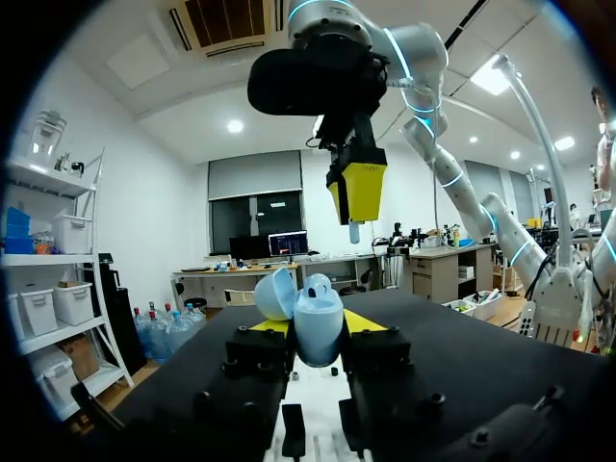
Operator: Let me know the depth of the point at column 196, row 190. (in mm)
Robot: 2923 mm
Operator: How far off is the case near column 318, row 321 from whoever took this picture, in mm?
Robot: 83 mm
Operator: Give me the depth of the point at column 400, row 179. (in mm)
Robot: 3018 mm
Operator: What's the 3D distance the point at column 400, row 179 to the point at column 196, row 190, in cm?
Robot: 339.1 cm
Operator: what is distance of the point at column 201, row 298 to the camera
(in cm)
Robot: 204.7 cm
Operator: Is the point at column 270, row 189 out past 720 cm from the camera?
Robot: no
